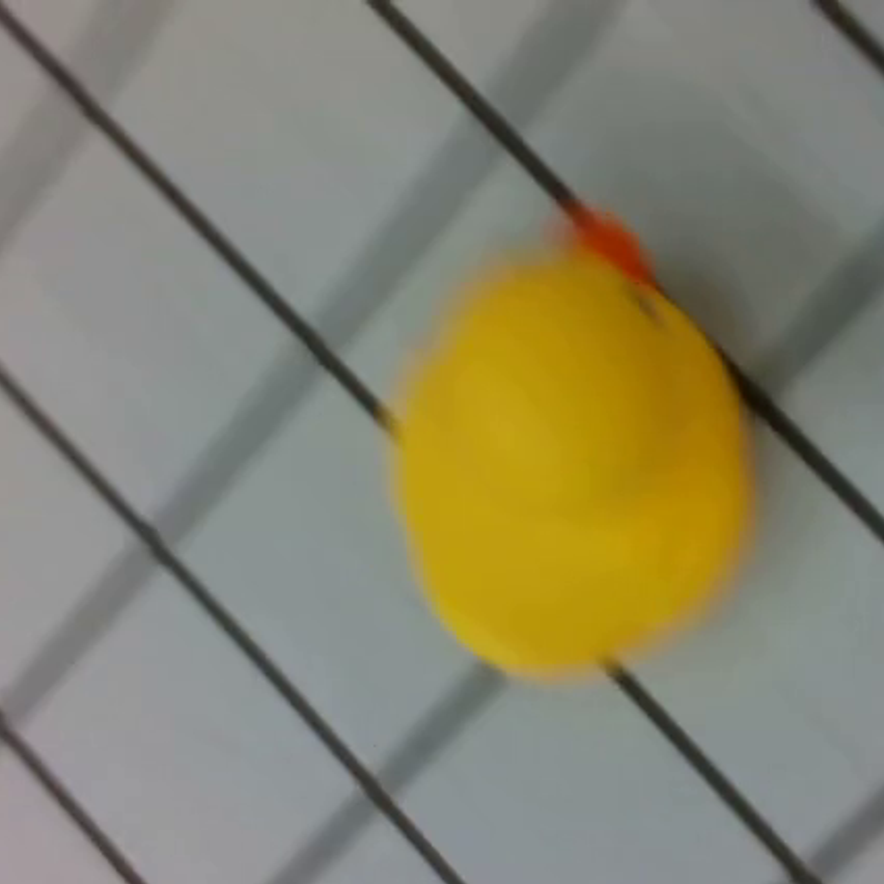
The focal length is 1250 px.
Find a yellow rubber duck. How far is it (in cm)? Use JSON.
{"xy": [571, 463], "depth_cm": 14.0}
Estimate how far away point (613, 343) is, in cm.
14.4
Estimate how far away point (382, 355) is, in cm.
18.9
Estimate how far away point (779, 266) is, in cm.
16.9
